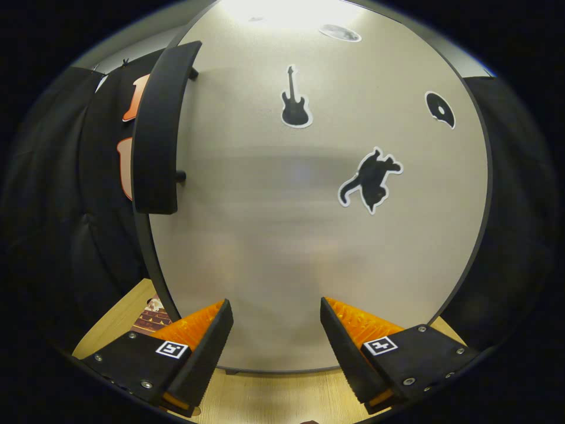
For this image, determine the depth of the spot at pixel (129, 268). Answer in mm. Approximately 548 millimetres
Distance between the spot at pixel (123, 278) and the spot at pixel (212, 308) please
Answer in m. Approximately 0.75 metres
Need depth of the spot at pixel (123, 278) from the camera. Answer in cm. Approximately 51 centimetres
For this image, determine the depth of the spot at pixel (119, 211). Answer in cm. Approximately 50 centimetres
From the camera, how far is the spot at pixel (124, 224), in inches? Approximately 21 inches
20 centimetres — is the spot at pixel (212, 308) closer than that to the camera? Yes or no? Yes
